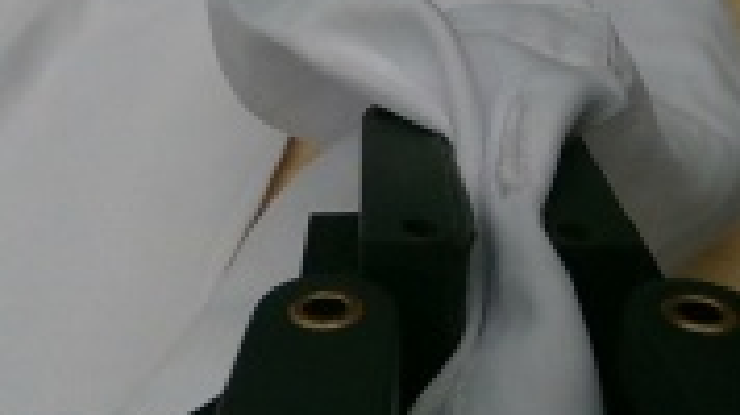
Please report the distance between the lens and the spot at 679,309. Use cm. Round it.
=> It's about 7 cm away.
How far does the camera sit from the spot at 164,263 (cm)? Round it.
=> Close to 26 cm.
What depth does the camera see the spot at 476,400 at (cm)? Round it.
=> 7 cm from the camera.
Can you estimate how far the spot at 476,400 is from the spot at 31,288 (cm)? Round it.
=> Looks like 21 cm.
Depth order question: does the spot at 31,288 come after the spot at 326,329 going away from the camera?
=> Yes
How much distance separates the camera from the spot at 451,180 (cm)? Round it.
=> Looks like 9 cm.
The spot at 114,284 is how far from the camera (cm)? Round it.
=> That's 25 cm.
